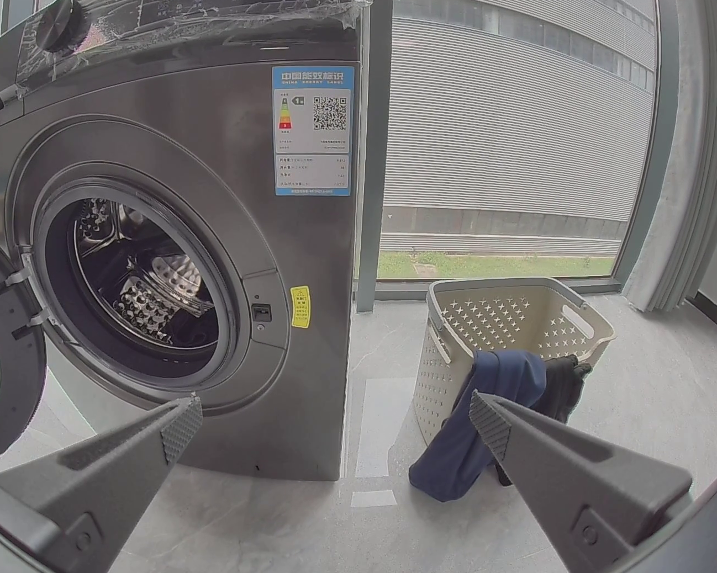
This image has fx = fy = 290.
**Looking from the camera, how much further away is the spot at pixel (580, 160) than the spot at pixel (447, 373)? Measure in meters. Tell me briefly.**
Just about 0.503 m.

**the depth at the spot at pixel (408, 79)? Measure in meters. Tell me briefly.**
Roughly 0.816 m from the viewpoint.

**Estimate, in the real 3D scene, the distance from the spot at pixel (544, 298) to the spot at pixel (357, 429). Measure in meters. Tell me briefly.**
Around 0.573 m, point to point.

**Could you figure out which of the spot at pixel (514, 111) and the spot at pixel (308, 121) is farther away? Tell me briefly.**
That would be the spot at pixel (514, 111).

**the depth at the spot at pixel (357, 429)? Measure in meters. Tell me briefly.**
I'd say 0.678 m.

